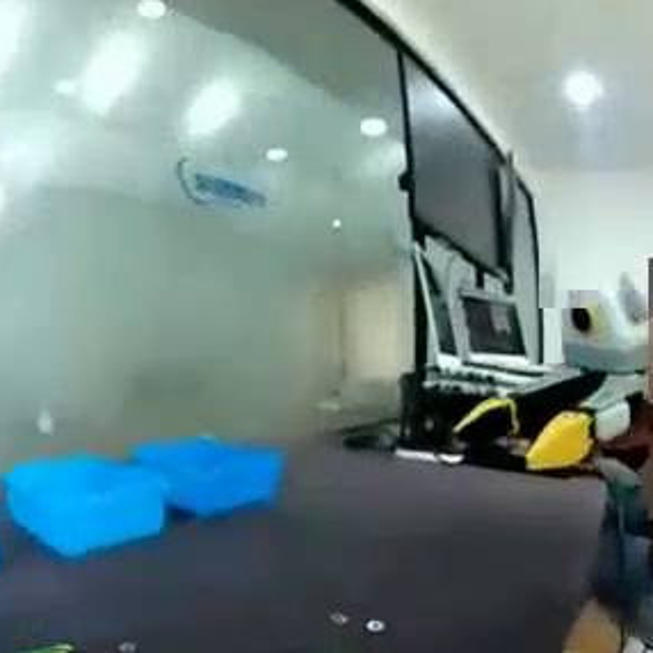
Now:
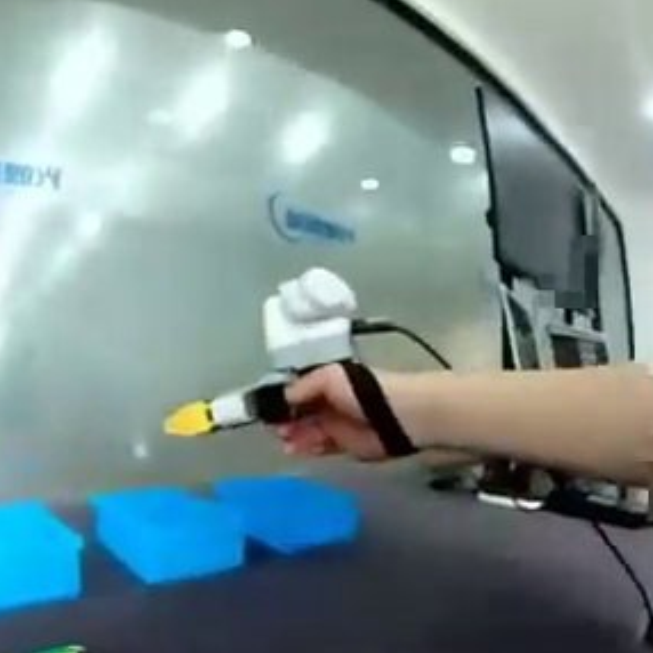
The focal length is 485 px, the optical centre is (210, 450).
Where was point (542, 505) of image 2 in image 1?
[462, 459]
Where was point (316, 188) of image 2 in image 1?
[225, 153]
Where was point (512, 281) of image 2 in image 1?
[425, 246]
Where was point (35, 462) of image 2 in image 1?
out of view
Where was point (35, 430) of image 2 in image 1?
out of view
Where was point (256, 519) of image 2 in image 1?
[177, 484]
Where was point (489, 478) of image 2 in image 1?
[408, 436]
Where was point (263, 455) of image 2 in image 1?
[176, 420]
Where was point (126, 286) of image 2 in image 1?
[31, 252]
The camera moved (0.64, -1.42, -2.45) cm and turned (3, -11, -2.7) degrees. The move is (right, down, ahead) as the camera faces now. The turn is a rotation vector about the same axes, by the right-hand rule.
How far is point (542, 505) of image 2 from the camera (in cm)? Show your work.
In image 1: (462, 459)
Lens distortion: too large to triangulate
Estimated depth ≈ 65.3 cm
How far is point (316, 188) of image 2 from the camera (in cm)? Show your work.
In image 1: (225, 153)
Lens distortion: too large to triangulate
Estimated depth ≈ 91.7 cm
